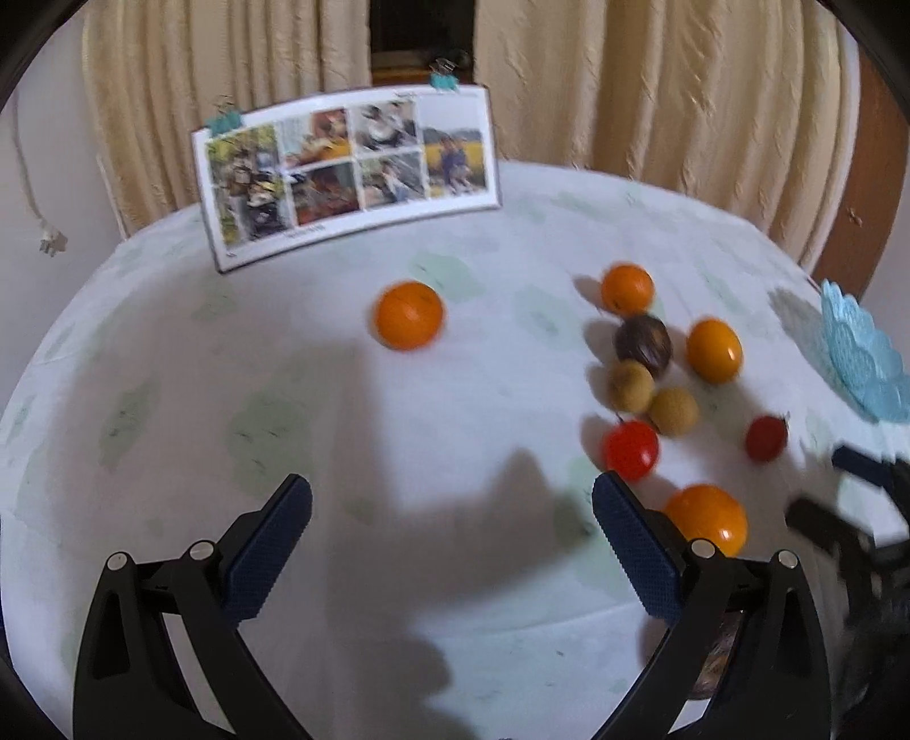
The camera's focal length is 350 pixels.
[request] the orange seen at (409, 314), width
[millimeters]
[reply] 37
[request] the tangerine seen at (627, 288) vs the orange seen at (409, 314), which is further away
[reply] tangerine
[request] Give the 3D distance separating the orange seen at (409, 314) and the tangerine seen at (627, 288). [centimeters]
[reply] 14.2
